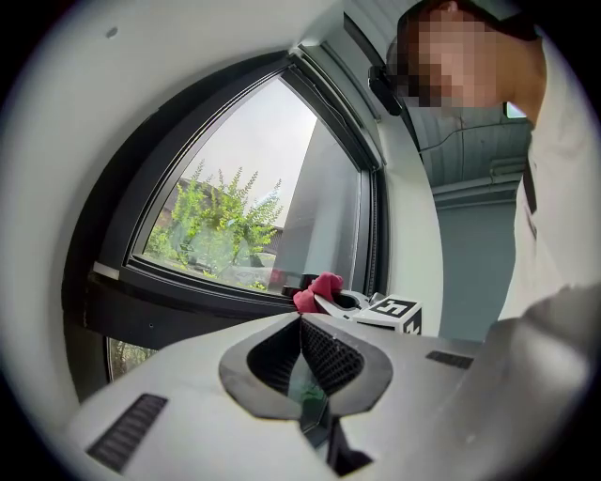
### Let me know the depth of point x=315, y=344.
8.4 centimeters.

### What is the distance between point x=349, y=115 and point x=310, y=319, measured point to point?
78.0 centimeters.

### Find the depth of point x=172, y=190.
18.5 centimeters.

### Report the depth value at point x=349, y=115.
49.1 centimeters.

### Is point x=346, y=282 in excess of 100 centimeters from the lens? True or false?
False.

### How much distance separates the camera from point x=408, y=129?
68.3 centimeters.

